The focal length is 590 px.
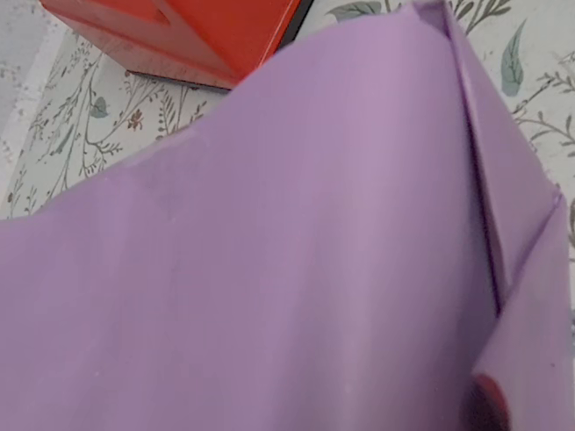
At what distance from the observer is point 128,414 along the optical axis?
0.369ft

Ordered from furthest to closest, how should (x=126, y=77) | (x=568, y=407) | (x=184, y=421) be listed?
1. (x=126, y=77)
2. (x=568, y=407)
3. (x=184, y=421)

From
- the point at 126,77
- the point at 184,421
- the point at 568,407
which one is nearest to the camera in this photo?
the point at 184,421

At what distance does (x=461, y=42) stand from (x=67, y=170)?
35.4 cm

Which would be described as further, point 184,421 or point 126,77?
point 126,77

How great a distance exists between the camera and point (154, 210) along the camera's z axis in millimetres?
137

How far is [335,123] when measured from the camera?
9.6 centimetres

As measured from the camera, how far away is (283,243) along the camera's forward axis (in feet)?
0.299

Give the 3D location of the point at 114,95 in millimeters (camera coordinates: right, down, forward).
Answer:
(-112, -71, 404)

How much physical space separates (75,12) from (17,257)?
0.190 metres

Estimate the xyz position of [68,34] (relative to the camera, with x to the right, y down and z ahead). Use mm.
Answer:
(-184, -139, 529)

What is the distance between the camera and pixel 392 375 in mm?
79

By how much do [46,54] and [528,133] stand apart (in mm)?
494

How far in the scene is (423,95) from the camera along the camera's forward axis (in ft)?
0.315

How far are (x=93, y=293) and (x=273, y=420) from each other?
7.8cm

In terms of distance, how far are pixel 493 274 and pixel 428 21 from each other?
0.137 ft

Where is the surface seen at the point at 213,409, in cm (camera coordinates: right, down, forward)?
(-1.2, 2.9, 9.1)

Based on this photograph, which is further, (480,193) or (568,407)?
(568,407)

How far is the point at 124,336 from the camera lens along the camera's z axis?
126 mm

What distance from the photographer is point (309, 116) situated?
0.328 ft

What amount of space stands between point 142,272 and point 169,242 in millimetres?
11

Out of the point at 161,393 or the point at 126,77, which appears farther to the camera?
the point at 126,77

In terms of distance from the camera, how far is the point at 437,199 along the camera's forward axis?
0.090 m
